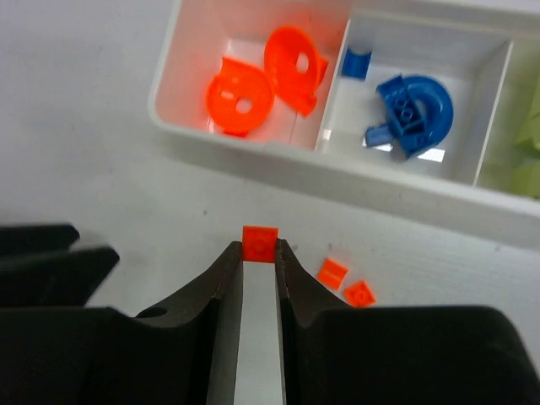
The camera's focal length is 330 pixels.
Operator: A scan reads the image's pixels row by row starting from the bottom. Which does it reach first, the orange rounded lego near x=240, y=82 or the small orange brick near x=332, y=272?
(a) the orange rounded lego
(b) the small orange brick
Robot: b
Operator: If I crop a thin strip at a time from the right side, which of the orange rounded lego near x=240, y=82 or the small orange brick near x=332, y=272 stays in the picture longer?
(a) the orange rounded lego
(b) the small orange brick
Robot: a
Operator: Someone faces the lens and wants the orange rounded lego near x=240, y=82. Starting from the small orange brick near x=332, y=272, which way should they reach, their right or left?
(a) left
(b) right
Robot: b
